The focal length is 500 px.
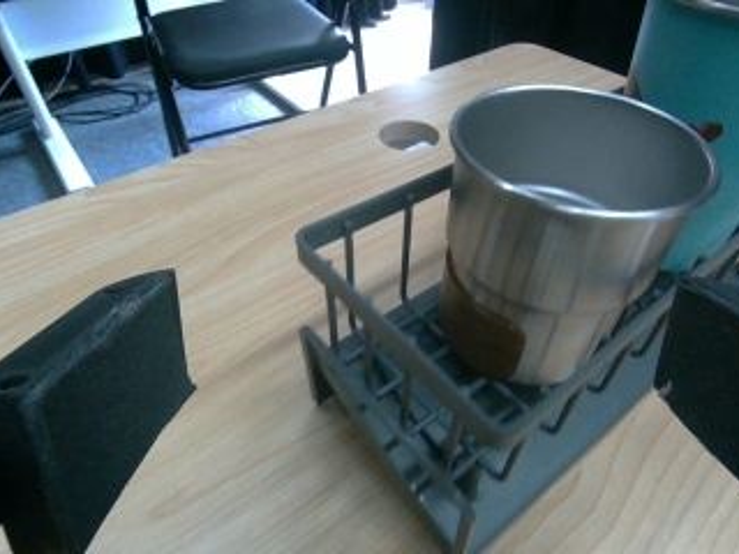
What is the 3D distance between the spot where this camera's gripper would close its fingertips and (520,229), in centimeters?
4.3

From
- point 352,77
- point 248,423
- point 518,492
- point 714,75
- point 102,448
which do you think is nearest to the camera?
point 102,448

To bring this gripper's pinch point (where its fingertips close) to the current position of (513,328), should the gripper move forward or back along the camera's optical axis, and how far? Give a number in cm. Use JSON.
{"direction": "forward", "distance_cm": 5.1}

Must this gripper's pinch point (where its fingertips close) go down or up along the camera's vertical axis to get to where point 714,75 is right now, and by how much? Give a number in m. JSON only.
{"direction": "up", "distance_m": 0.074}

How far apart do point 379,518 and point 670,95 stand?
19.3 centimetres

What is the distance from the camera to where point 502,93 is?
17.4 cm

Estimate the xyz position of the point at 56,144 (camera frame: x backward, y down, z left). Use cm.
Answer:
(-145.7, -38.9, 91.6)

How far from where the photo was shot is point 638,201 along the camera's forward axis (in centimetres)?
17.8

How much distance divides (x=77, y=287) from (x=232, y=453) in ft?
0.48

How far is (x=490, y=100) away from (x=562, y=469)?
5.68 inches

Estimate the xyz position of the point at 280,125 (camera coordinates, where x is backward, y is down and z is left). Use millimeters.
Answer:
(-421, -127, 75)

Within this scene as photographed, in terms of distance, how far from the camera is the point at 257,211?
337 mm

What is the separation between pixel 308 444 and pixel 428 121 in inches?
11.85

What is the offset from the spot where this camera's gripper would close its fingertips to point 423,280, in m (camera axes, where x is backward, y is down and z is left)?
(-0.177, -0.004, -0.020)

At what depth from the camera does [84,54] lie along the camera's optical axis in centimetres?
171.3

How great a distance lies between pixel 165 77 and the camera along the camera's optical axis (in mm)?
953

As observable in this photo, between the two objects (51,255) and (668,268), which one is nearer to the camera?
(668,268)

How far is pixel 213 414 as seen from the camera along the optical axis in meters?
0.23

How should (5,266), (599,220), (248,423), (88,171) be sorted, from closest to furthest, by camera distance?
(599,220)
(248,423)
(5,266)
(88,171)

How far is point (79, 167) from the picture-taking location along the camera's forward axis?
139.1 cm

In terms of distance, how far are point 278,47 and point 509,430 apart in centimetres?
100.6

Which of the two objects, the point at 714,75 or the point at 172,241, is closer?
the point at 714,75

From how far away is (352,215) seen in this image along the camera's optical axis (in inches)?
6.69

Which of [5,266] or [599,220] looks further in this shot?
[5,266]

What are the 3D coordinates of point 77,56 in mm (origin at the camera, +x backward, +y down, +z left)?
(-1663, -739, 977)

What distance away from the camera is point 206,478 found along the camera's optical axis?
20.7 centimetres

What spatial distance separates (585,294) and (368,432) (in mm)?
94
